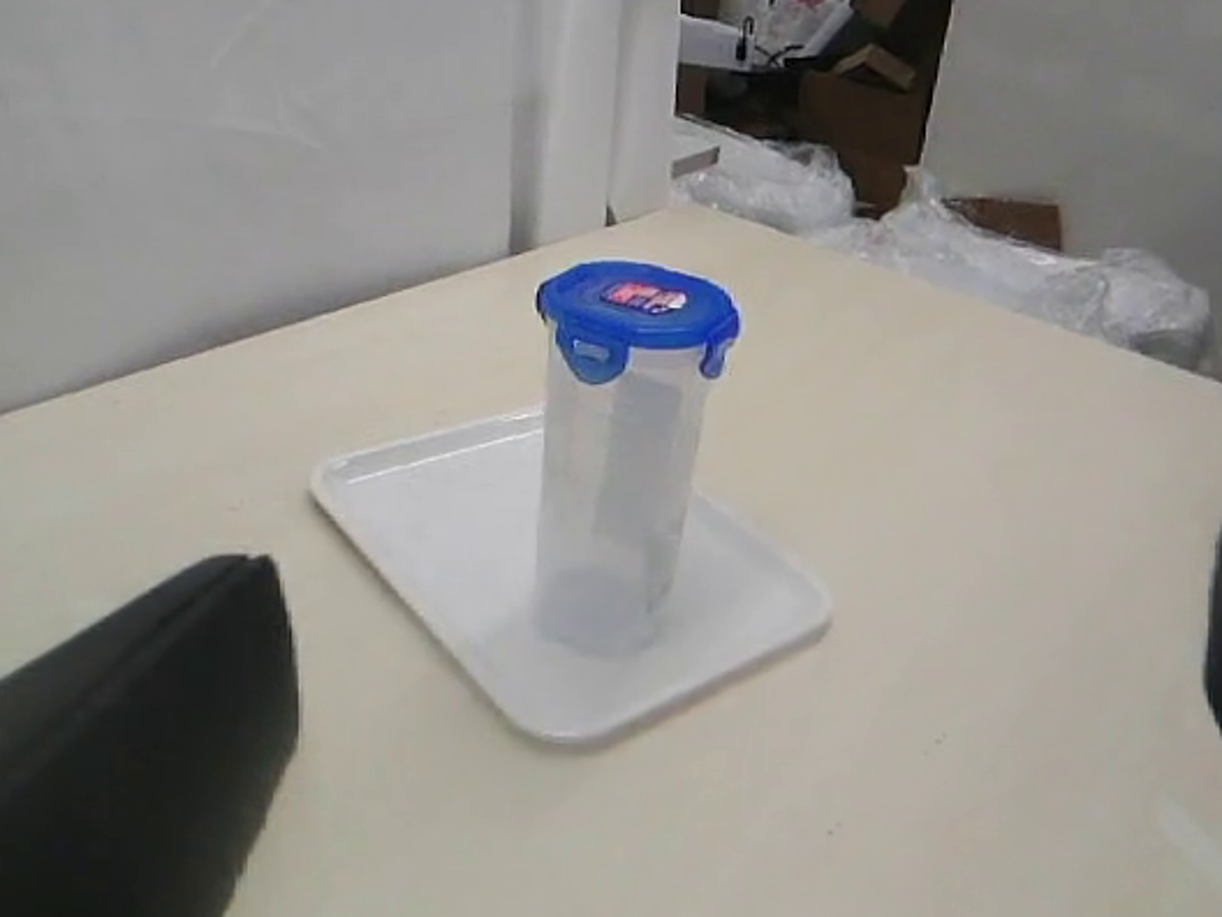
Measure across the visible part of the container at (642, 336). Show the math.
Real size ≈ 18.8 cm
Edge pixels: (636, 649), (639, 265)
Size in pixels = √((639 − 636)² + (649 − 265)²) = 384 px
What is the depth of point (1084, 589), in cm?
66.6
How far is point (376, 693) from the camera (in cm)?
50.9
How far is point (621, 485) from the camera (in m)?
0.517
